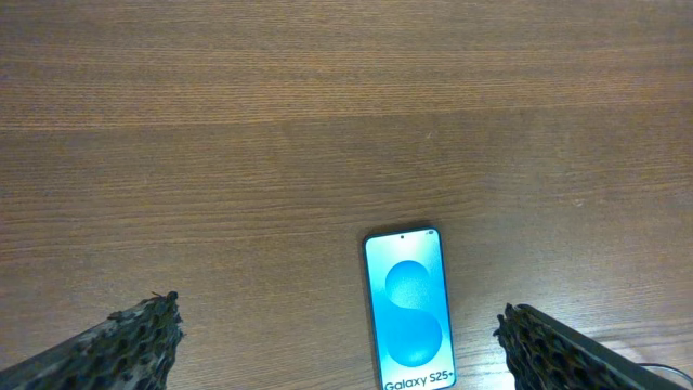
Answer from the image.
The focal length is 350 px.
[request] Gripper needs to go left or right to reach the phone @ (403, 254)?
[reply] I'm going with right.
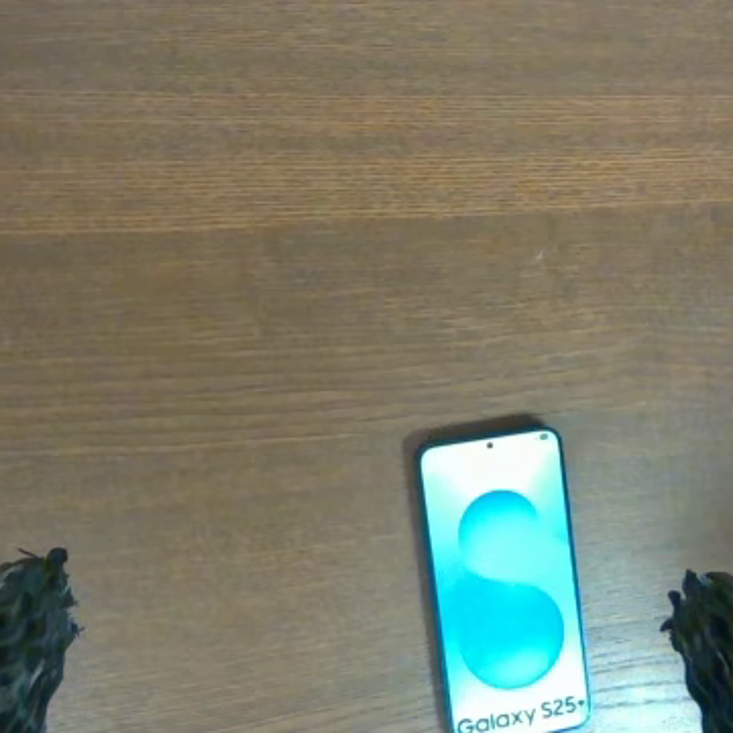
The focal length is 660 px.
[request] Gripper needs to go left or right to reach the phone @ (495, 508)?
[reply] I'm going with right.
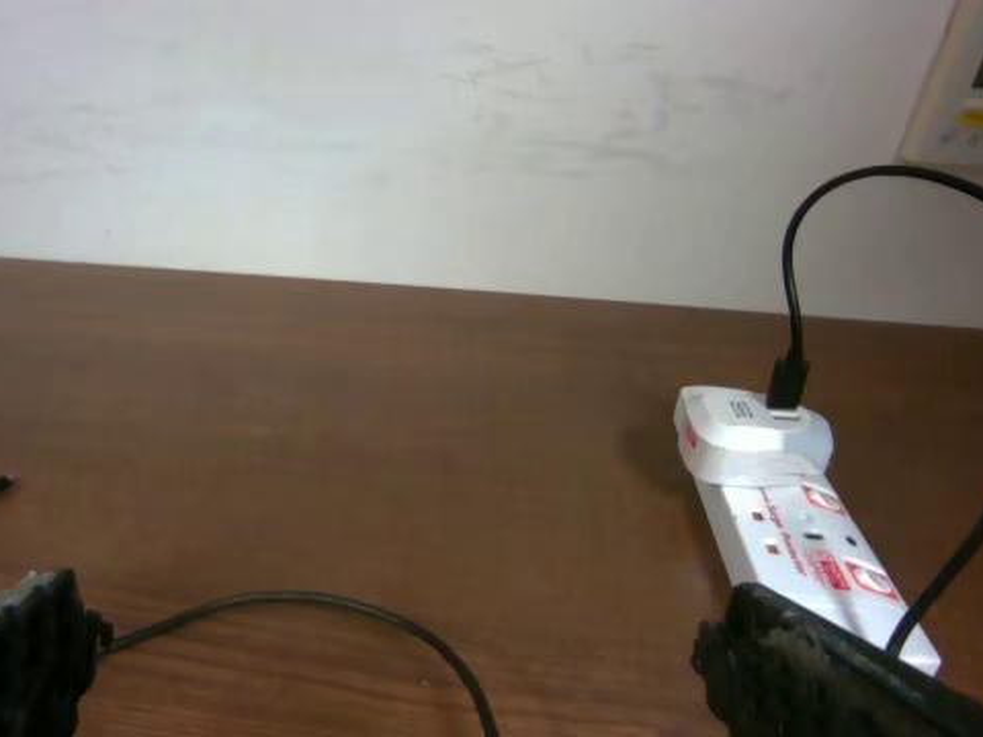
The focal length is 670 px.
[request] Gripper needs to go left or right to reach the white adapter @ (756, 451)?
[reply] I'm going with right.
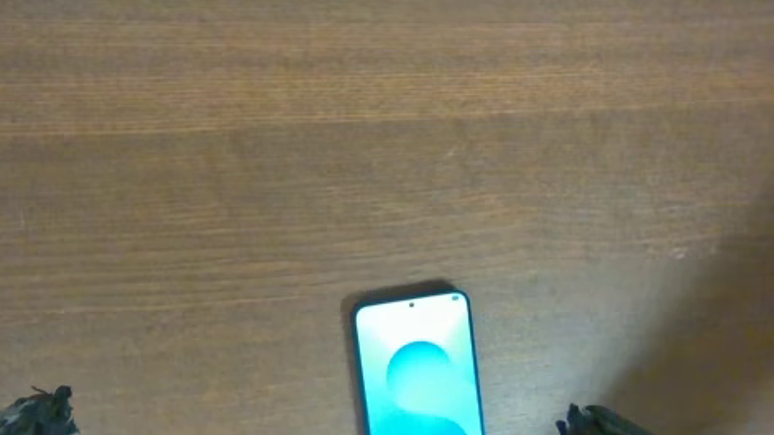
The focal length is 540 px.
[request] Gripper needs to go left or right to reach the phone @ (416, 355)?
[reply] I'm going with right.
